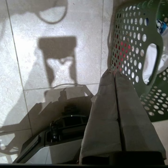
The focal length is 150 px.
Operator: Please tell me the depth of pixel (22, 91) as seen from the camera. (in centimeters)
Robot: Approx. 68.1 cm.
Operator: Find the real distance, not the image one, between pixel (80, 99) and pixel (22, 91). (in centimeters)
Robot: Approx. 26.6 cm.
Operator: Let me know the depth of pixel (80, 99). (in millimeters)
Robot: Approx. 777 mm.
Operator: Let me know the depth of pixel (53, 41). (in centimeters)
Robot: Approx. 64.5 cm.
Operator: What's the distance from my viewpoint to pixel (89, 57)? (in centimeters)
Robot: Approx. 71.1 cm.
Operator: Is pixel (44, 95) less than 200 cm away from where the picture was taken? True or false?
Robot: True.
